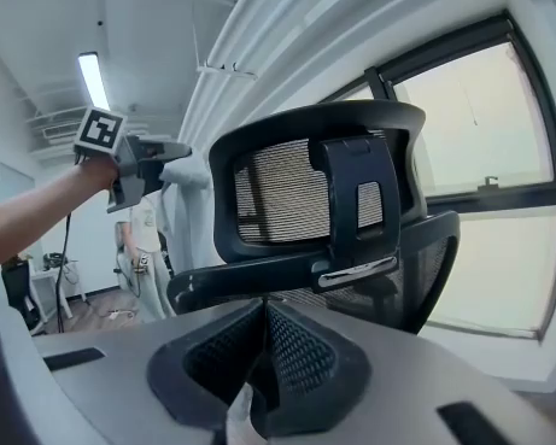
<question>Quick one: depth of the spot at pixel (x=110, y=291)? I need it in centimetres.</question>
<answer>264.3 centimetres</answer>
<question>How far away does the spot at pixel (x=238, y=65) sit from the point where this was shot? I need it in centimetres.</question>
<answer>95.3 centimetres</answer>
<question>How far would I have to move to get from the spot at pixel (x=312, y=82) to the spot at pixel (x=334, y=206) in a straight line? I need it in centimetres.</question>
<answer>122.1 centimetres</answer>
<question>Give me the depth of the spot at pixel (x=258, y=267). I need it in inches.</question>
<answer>8.3 inches</answer>
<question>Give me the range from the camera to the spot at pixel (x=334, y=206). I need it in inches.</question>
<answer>6.2 inches</answer>
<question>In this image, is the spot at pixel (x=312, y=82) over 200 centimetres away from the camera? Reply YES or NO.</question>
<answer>NO</answer>
